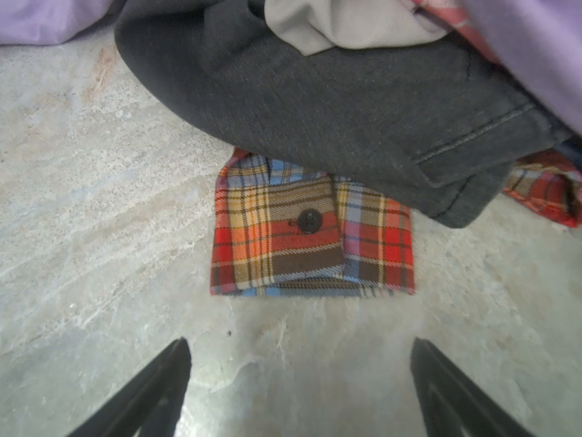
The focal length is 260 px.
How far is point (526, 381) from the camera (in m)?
0.115
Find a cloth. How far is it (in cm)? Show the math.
Position in the image: (352, 259)
Edges: (216, 220), (410, 229)
Size in the image = √((410 − 216)² + (229 − 220)²) = 194 px
True size ≈ 10.4 cm
Depth = focal length × true size / size in the image = 260 × 10.4 / 194 = 13.9 cm
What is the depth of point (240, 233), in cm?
14.1
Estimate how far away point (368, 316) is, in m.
0.129
